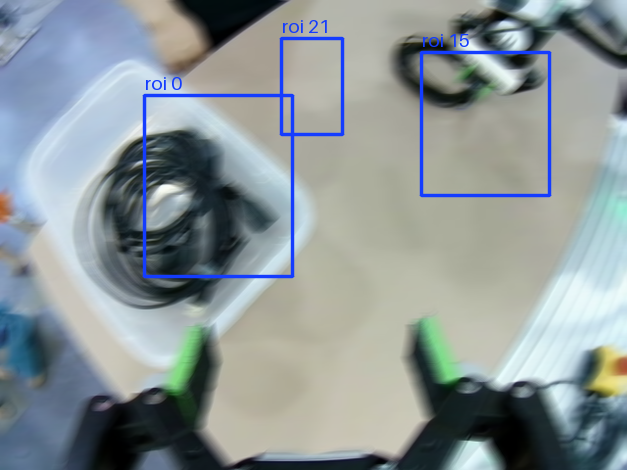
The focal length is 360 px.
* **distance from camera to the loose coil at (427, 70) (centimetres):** 48.5
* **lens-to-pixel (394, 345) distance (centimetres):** 38.3
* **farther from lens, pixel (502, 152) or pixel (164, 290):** pixel (502, 152)
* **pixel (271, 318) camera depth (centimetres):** 39.3
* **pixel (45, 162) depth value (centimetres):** 34.6
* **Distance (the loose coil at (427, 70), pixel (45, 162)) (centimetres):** 55.2
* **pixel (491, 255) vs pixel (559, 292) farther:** pixel (559, 292)
